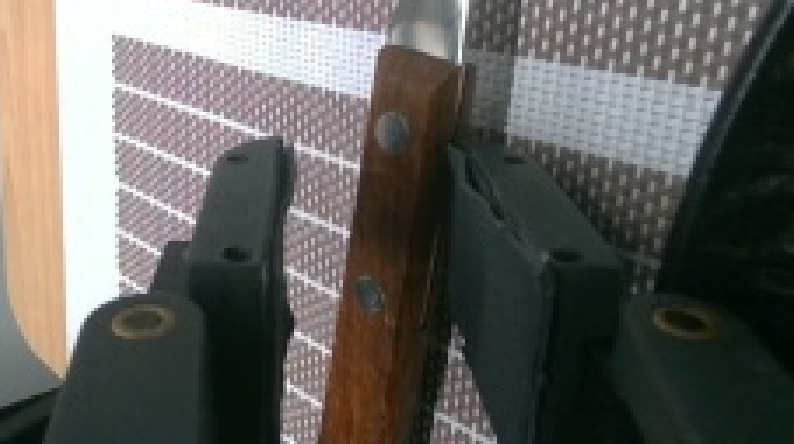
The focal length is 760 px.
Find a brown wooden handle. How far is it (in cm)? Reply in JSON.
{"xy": [390, 291], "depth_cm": 10.1}
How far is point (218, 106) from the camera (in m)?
0.159
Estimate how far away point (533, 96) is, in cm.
10.4
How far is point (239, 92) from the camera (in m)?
0.153
